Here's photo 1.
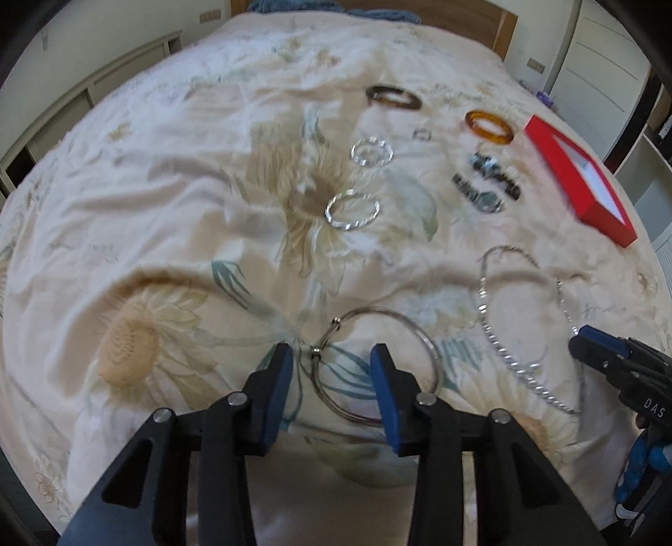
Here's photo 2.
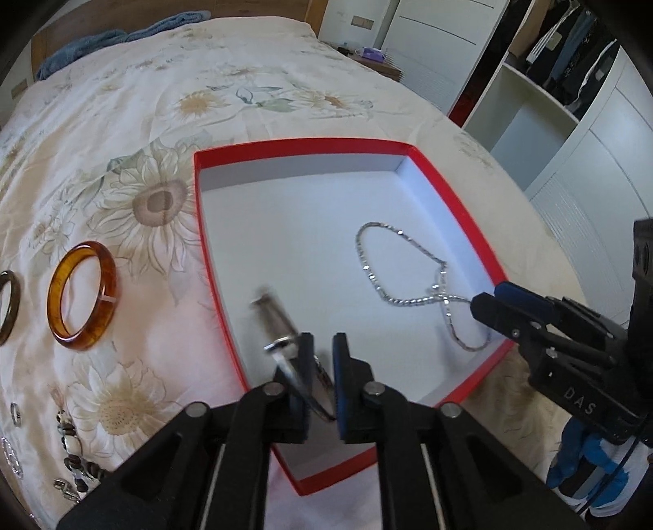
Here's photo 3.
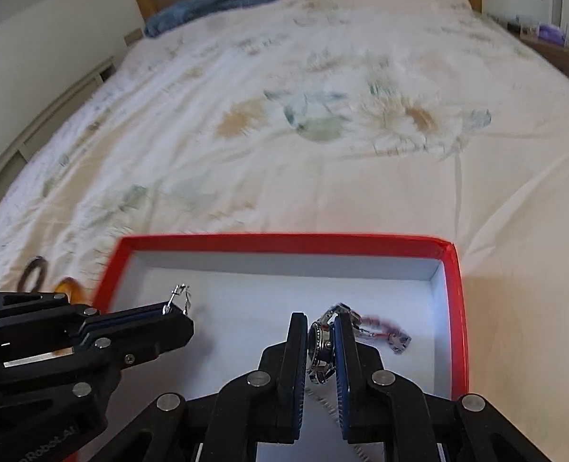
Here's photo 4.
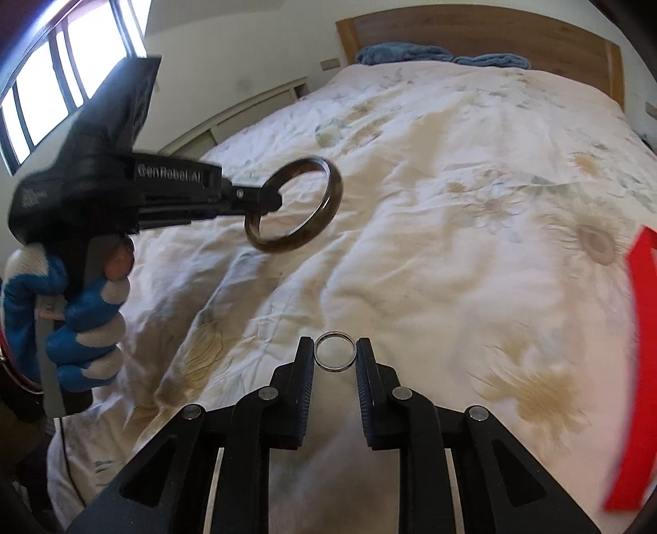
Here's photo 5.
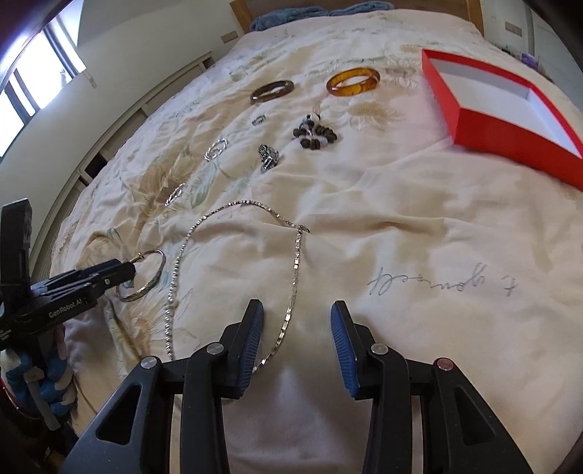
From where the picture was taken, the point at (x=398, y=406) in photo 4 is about 67 mm away.
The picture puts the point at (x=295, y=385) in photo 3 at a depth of 77 mm.
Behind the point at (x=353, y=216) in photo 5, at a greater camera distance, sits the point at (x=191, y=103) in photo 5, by 263 mm.
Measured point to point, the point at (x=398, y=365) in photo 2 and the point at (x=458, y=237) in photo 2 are 131 mm apart.
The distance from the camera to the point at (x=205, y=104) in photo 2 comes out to 254 mm.
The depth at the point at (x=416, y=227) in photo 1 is 172 mm.
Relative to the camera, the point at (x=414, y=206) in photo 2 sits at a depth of 231 mm.
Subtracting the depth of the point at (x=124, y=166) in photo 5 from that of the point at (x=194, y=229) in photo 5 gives -216 mm.
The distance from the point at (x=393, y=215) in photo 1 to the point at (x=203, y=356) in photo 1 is 149 mm.
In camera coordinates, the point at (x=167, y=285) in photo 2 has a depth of 140 mm.
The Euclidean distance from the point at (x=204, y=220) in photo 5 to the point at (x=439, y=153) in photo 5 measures 214 mm.
